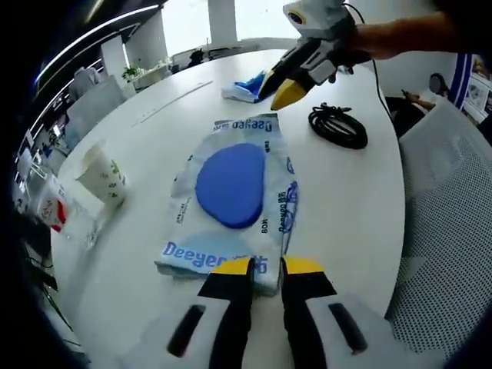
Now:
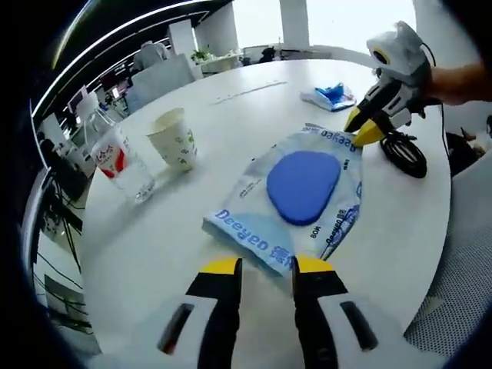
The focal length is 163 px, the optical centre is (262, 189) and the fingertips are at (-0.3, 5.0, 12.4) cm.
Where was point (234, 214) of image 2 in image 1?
[181, 242]
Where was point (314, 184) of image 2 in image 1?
[244, 179]
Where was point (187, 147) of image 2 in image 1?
[113, 180]
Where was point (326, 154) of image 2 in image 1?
[243, 144]
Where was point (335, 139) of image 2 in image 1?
[248, 126]
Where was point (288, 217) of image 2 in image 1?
[231, 222]
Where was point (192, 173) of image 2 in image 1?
[126, 203]
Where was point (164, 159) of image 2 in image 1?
[98, 198]
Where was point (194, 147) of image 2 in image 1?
[121, 178]
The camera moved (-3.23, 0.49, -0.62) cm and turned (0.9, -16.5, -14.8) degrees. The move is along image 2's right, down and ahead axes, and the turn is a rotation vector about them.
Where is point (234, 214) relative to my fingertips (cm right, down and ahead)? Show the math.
In image 1: (181, 242)
Lens distortion: too large to triangulate
Depth by eye ≈ 15.9 cm
Right of the camera = (x - centre x) × depth / focal length = (234 - 262) × 15.9 / 163 = -2.7 cm
Down from the camera = (y - centre y) × depth / focal length = (214 - 189) × 15.9 / 163 = 2.4 cm
Offset = (right, down, depth) - fingertips = (-2.7, 2.4, 15.9) - (-0.3, 5.0, 12.4) = (-2.4, -2.6, 3.5) cm
Between the fingers? no
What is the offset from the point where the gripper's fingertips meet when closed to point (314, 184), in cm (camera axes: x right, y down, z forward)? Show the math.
In image 1: (244, 179)
Lens distortion: too large to triangulate
Depth by eye ≈ 17.1 cm
Right of the camera ≈ 5.7 cm
Down from the camera ≈ -0.5 cm
Offset = (right, down, depth) - fingertips = (5.7, -0.5, 17.1) - (-0.3, 5.0, 12.4) = (6.0, -5.5, 4.7) cm
Between the fingers? no
